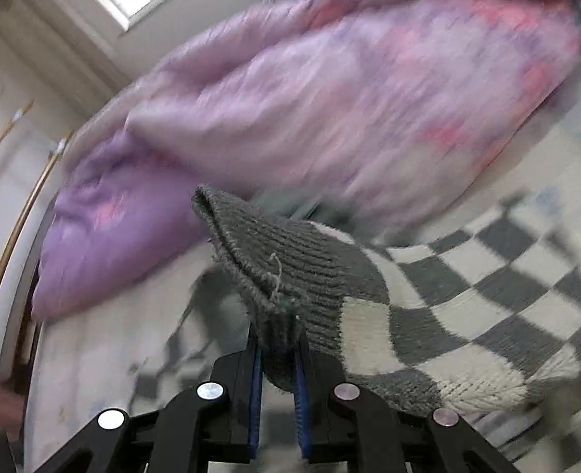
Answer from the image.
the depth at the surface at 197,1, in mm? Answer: 2094 mm.
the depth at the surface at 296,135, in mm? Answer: 463 mm.
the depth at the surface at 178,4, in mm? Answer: 2071 mm.
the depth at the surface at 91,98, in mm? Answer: 2289 mm.
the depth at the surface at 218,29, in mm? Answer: 778 mm.
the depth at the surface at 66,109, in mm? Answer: 2274 mm.
